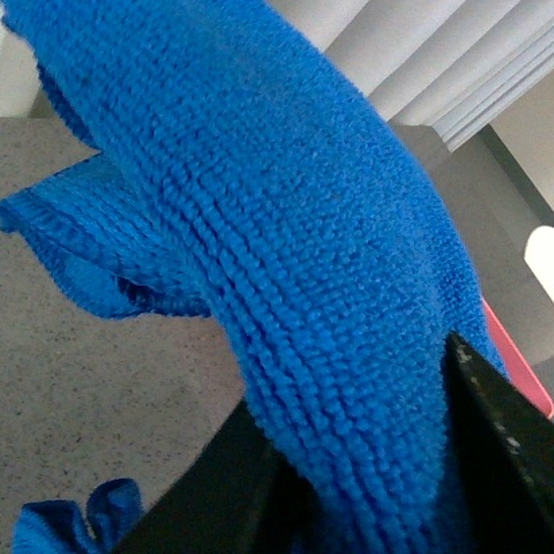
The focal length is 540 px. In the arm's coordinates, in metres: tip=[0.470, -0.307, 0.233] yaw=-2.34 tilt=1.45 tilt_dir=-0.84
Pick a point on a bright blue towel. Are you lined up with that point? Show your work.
Bright blue towel: pixel (248, 196)
Where the gripper would land, going straight down: (366, 351)
Gap right in the picture ≈ -0.036 m
Gap up in the picture ≈ 0.000 m
Picture right, in the arm's axes = (cos(yaw), sin(yaw)) = (cos(-2.34), sin(-2.34)) = (-0.696, -0.718)
Picture up, in the arm's axes = (-sin(yaw), cos(yaw)) = (0.718, -0.696)
Move = gap right · picture right + gap up · picture up = -0.036 · (-0.696, -0.718) + 0.000 · (0.718, -0.696) = (0.025, 0.026) m
Target = tip + move = (0.470, -0.307) + (0.025, 0.026) = (0.495, -0.281) m
Distance to move = √(0.025² + 0.026²) = 0.036 m
Lined up (within 0.02 m)? 0.036 ≥ 0.02, so no
